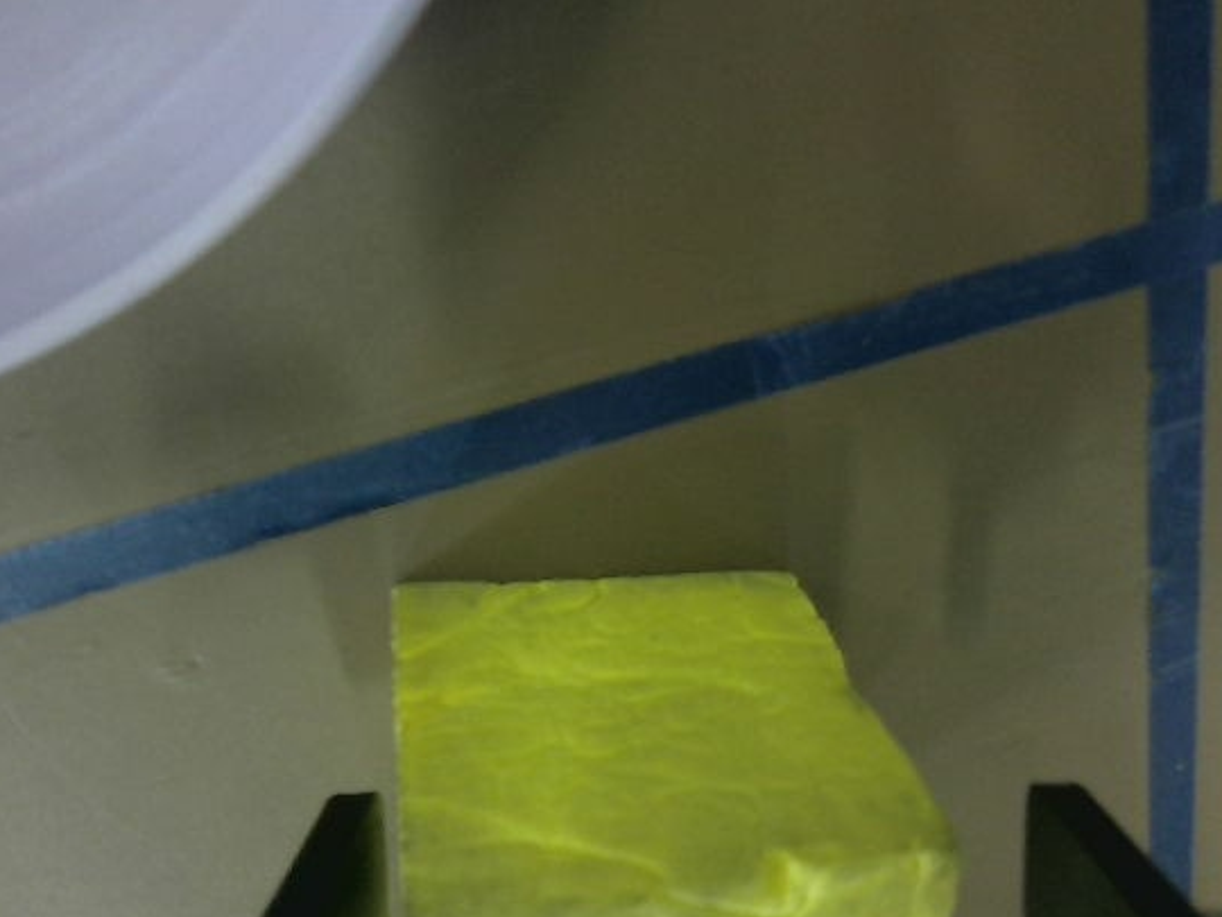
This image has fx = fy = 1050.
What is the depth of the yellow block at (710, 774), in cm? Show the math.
Real size ≈ 6.0 cm
Edges: (399, 774), (915, 774)
Apparent size = 915 − 399 = 516 px
Depth = focal length × real size / apparent size = 1050 × 6.0 / 516 = 12.2 cm
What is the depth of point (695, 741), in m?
0.128
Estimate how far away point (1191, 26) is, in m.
0.142
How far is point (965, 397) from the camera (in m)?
0.159
